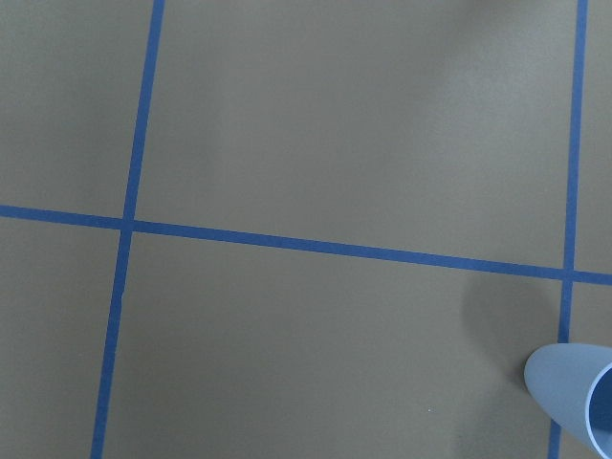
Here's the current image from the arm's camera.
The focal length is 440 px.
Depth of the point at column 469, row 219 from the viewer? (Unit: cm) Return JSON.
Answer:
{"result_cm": 40.5}
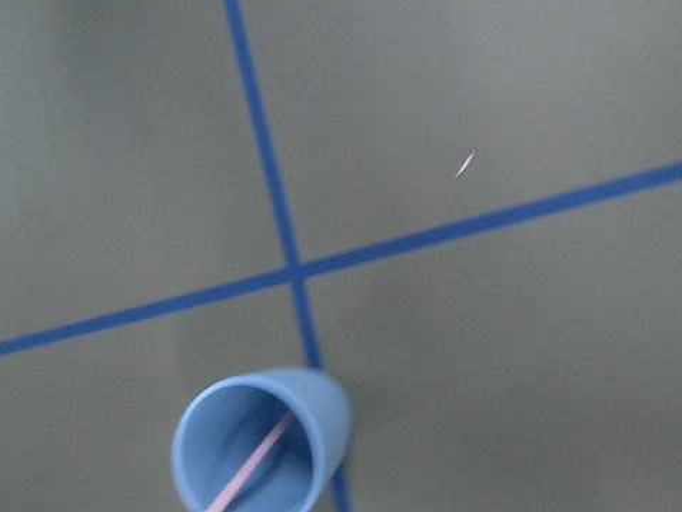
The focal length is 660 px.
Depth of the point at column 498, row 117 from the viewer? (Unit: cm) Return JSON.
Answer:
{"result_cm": 39.6}
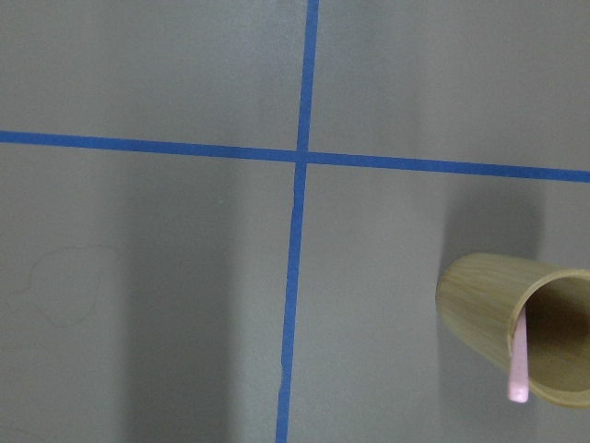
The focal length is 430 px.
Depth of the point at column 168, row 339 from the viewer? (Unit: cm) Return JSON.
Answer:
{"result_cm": 36.6}
